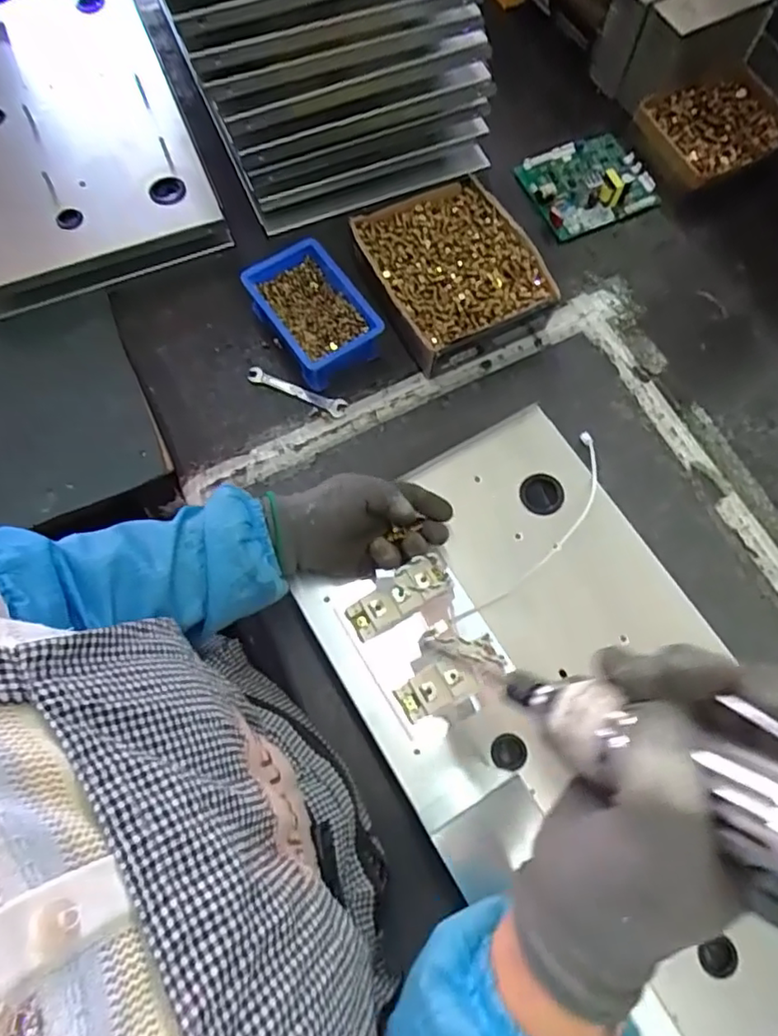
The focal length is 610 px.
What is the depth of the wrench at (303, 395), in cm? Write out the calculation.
Edge pixels: (247, 374), (345, 411)
Actual span parallel to the image plane ~ 11.7 cm
Apparent span = sqrt((345 - 247)**2 + (411 - 374)**2) = 105 px
Distance from the camera = focal length * actual span / apparent span = 610 * 11.7 / 105 = 68.0 cm
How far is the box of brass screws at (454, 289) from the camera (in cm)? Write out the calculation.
Edge pixels: (416, 196), (497, 348)
Actual span parallel to the image plane ~ 20.2 cm
Apparent span = sqrt((497 - 416)**2 + (348 - 196)**2) = 172 px
Distance from the camera = focal length * actual span / apparent span = 610 * 20.2 / 172 = 71.6 cm
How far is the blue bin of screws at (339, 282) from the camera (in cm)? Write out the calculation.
Edge pixels: (275, 254), (355, 365)
Actual span parallel to the image plane ~ 15.3 cm
Apparent span = sqrt((355 - 275)**2 + (365 - 254)**2) = 137 px
Distance from the camera = focal length * actual span / apparent span = 610 * 15.3 / 137 = 68.1 cm
